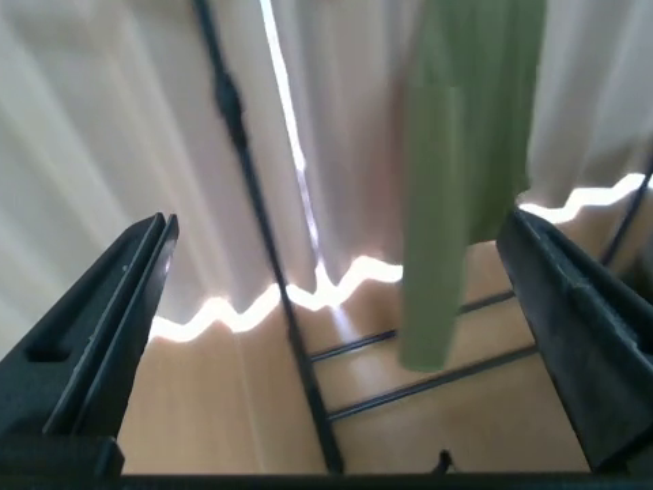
The estimated depth of the surface at [316, 365] from the camera is 112.5cm.
Between the surface at [138, 46] and the surface at [411, 452], the greater distance from the camera belongs to the surface at [411, 452].
As for the surface at [206, 82] and the surface at [116, 199], the farther away is the surface at [116, 199].
Along the camera's viewing axis, the surface at [323, 66] is 83.9cm out.
The depth of the surface at [71, 34] is 67.6cm.
The vector from the surface at [116, 199] to the surface at [316, 365] has a length of 61.8cm.
